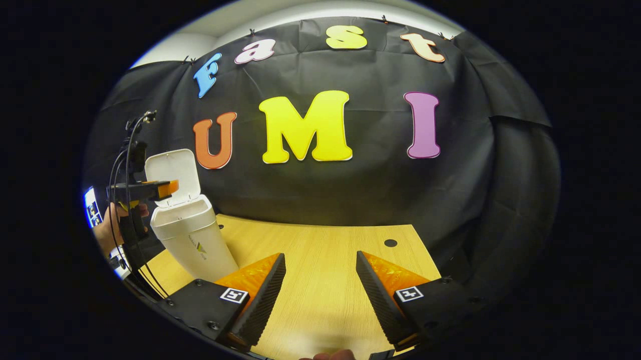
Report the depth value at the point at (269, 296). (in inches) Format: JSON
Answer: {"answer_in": 3.2}
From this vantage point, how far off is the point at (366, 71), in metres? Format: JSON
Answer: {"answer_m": 0.450}
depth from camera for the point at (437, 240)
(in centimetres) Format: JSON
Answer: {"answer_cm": 62.3}
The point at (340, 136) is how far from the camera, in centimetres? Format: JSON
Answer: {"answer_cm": 53.3}
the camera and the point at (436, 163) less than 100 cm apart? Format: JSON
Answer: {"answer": true}
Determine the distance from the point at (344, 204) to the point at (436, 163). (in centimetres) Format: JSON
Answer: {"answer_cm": 42.5}
